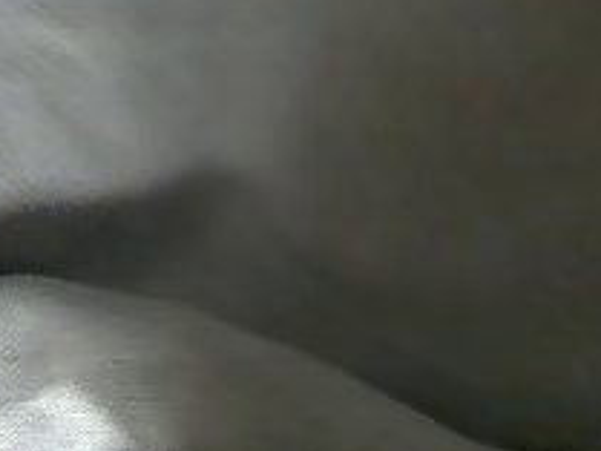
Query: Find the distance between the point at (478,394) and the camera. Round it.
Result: ~9 cm.
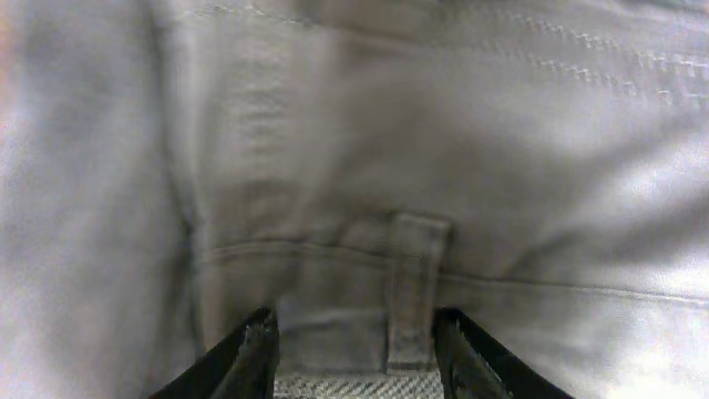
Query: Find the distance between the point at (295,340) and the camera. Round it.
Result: ~11 cm.
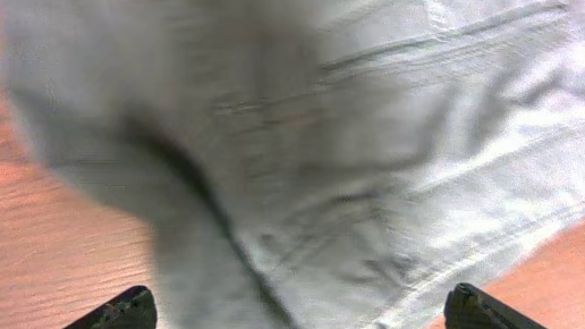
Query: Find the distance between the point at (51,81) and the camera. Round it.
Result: ~16 cm.
